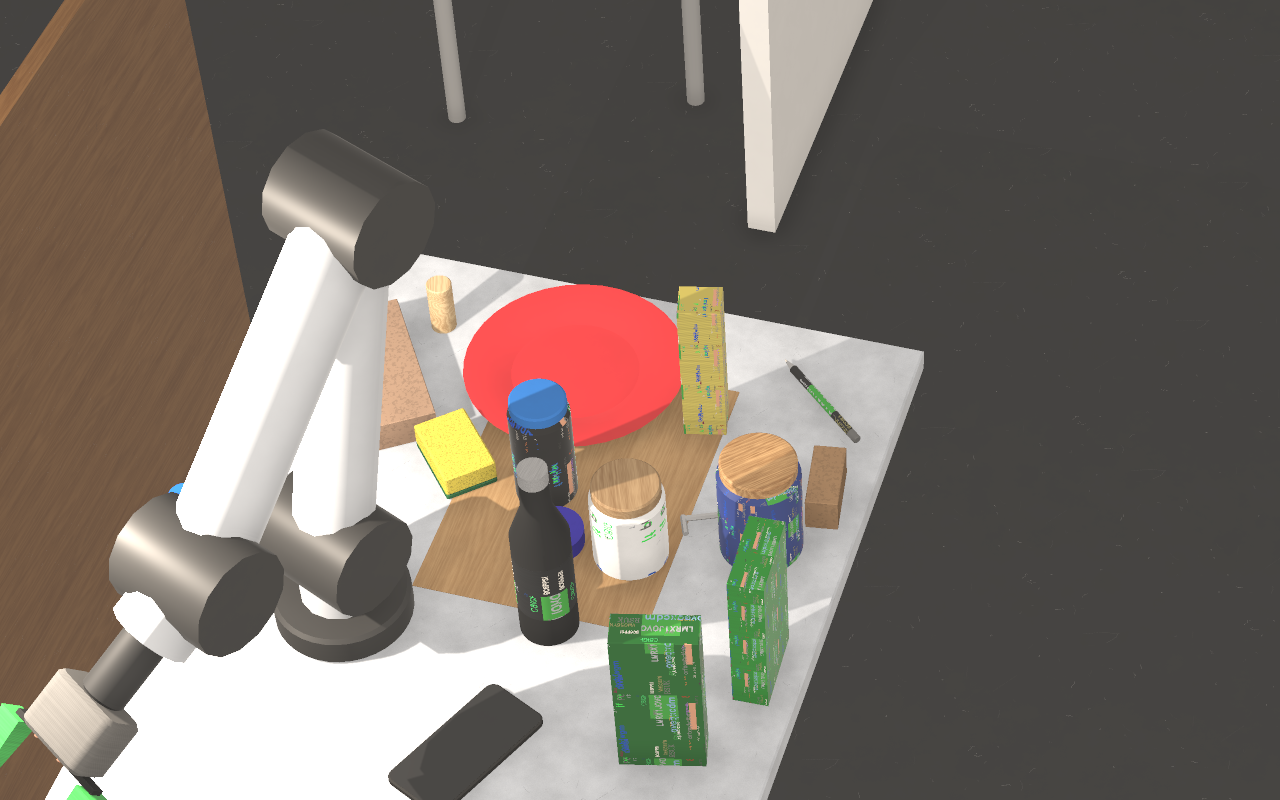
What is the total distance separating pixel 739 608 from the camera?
119.53 inches

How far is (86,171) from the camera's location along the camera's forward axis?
129.39 inches

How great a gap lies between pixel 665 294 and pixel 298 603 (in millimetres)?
1684

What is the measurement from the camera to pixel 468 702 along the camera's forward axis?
3.15 metres

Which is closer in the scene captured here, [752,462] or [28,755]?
[752,462]

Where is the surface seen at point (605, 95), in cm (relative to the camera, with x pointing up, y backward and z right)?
(48.5, -512.6, -5.5)

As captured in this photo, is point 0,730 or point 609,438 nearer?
point 0,730

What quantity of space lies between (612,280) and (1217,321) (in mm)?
899

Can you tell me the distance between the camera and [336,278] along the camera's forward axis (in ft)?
9.49

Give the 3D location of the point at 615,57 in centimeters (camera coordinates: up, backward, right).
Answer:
(55.2, -518.7, -4.0)

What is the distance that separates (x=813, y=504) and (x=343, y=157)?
656 millimetres

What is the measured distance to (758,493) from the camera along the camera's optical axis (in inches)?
124.33

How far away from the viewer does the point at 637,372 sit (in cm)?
344.7

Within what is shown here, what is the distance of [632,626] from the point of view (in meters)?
2.97

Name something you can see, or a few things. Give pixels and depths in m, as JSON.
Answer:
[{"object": "cylinder", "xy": [441, 304], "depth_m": 3.474}]

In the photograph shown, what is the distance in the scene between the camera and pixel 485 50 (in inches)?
205.36

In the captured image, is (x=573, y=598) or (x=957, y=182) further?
(x=957, y=182)

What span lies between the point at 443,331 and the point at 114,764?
0.64 metres
